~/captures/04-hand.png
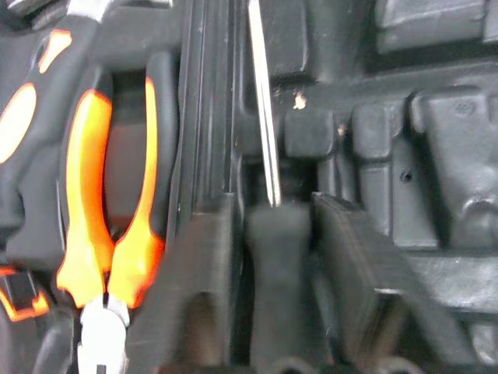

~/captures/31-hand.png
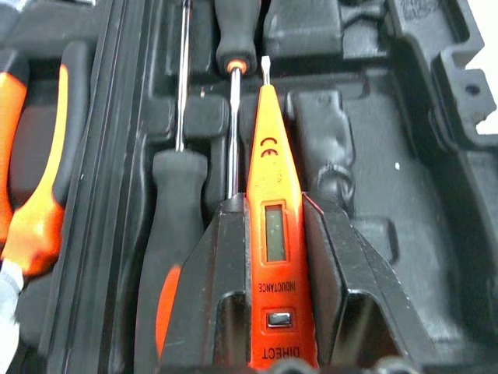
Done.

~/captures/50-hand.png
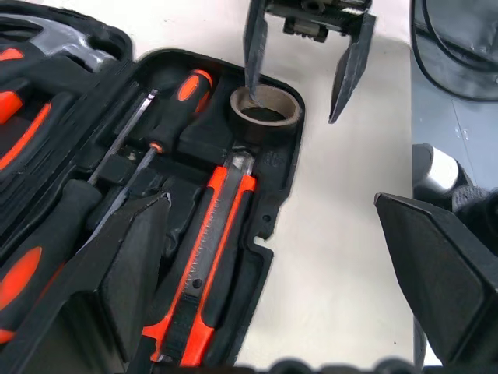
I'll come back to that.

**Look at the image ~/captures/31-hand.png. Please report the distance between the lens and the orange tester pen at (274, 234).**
I'd say 84mm.

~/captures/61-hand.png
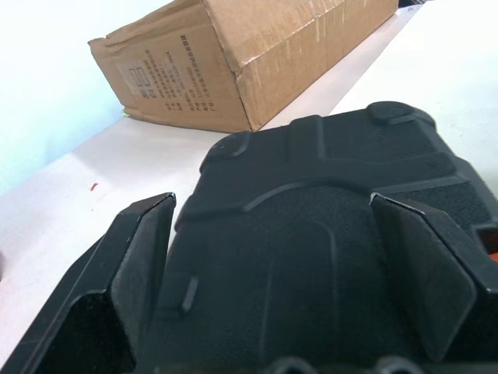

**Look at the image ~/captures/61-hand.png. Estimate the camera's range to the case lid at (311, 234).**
Around 106mm.

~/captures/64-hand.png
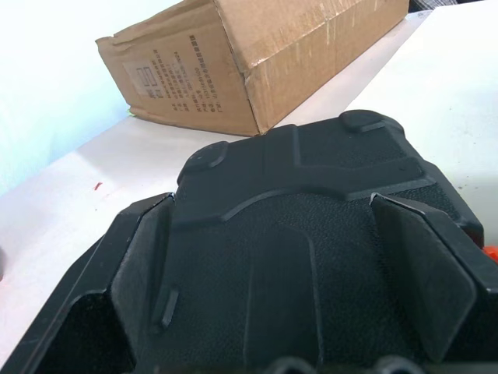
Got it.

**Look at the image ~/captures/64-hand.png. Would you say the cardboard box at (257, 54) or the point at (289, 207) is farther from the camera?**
The cardboard box at (257, 54), I'd say.

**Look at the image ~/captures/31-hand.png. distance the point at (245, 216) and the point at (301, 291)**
roughly 24mm

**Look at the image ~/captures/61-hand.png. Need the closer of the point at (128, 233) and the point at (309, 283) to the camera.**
The point at (128, 233), I think.

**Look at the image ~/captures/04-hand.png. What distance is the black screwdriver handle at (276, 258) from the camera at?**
That's 84mm.

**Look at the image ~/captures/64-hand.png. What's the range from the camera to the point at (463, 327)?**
Roughly 62mm.

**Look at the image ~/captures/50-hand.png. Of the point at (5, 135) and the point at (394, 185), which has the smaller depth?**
That's the point at (5, 135).

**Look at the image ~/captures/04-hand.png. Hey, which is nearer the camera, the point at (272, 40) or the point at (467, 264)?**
The nearer one is the point at (467, 264).

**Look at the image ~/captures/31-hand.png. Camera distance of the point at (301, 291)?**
78mm or so.

